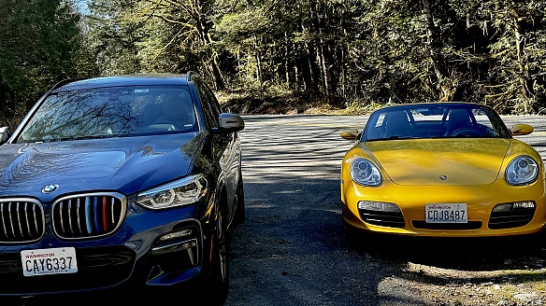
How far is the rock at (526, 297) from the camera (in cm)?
388.6
